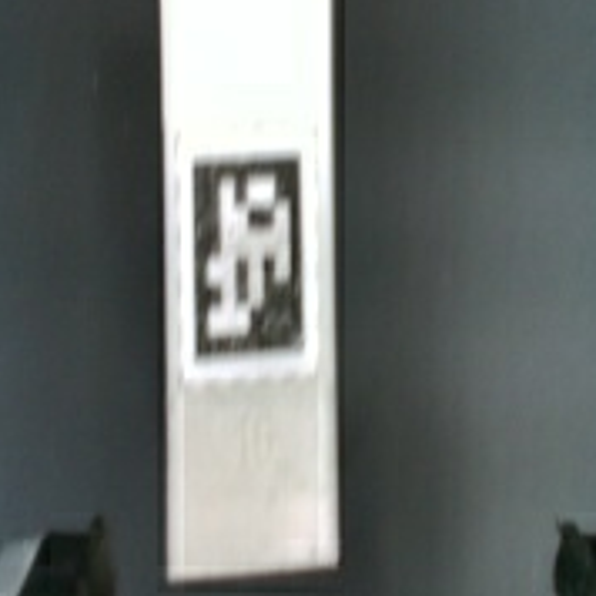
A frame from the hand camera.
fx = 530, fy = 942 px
### Along the viewing direction, how far away is pixel (567,195)?
13.1 cm, roughly.

### Along the viewing direction, how far away is pixel (323,215)?
9.6 cm, roughly.

### Along the viewing direction, how far away is pixel (413,195)?
12.8 cm, roughly.

### Along the viewing direction, how far away is pixel (540,567)?
13.0 cm, roughly.

